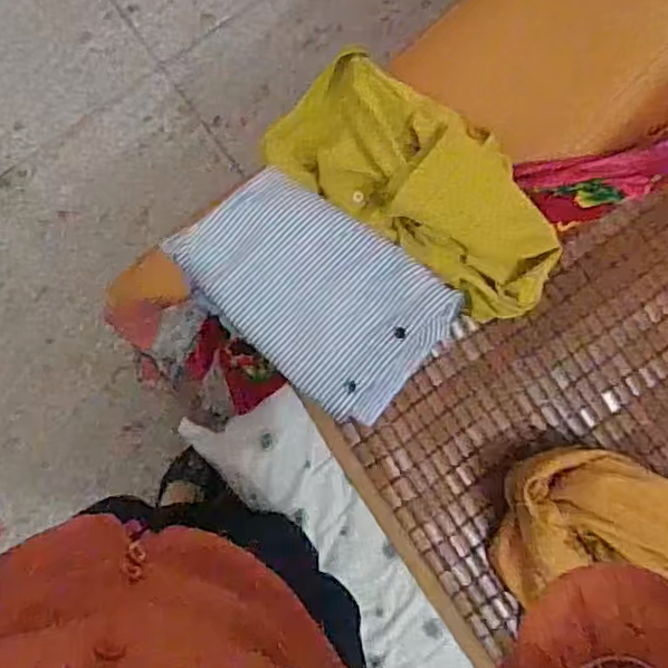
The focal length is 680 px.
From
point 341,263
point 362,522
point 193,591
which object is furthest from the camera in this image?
point 362,522

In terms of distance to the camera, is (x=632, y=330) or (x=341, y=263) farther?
(x=632, y=330)

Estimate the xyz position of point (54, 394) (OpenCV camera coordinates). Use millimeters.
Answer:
(-484, 102, 1176)

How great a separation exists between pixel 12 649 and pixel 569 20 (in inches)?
30.61

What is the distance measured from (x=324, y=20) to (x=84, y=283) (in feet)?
2.125

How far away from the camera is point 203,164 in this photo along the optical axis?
3.908 ft

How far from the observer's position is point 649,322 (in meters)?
0.807

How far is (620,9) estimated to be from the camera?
71.2 centimetres

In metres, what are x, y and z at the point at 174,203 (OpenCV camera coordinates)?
(-0.280, -0.231, 1.180)

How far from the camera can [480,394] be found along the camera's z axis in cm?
80.0

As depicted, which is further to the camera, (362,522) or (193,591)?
(362,522)

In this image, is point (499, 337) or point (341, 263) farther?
point (499, 337)

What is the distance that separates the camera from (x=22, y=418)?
3.860 feet

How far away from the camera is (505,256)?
701mm

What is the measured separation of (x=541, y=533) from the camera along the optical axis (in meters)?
0.704

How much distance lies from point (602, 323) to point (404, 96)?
13.69 inches

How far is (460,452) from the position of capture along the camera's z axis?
31.21 inches

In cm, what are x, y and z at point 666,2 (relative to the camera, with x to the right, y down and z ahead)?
(33.2, -33.3, 67.4)

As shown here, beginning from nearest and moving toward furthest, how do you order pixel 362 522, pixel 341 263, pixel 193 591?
1. pixel 193 591
2. pixel 341 263
3. pixel 362 522

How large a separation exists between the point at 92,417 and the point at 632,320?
0.863 metres

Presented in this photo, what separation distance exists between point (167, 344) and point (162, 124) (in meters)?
0.568

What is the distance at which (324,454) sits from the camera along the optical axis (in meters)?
0.778

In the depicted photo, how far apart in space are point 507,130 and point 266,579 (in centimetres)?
60.8
